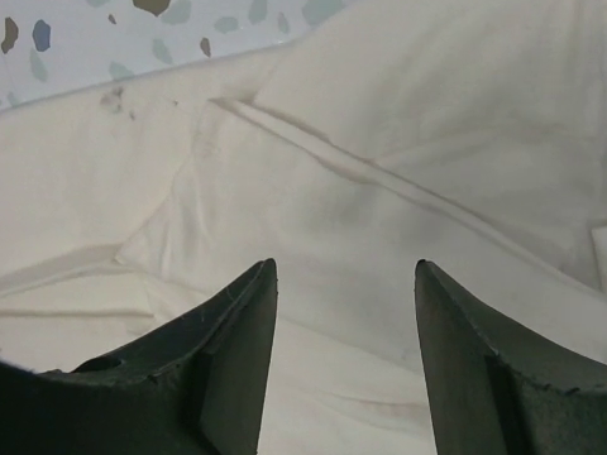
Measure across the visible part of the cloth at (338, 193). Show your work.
True span ≈ 20.7 cm
Edge pixels: (285, 48), (434, 452)
Span in pixels = √((434 − 285)² + (452 − 48)²) = 431 px
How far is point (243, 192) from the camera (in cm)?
22.9
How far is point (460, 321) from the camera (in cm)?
9.6
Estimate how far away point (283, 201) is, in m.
0.23
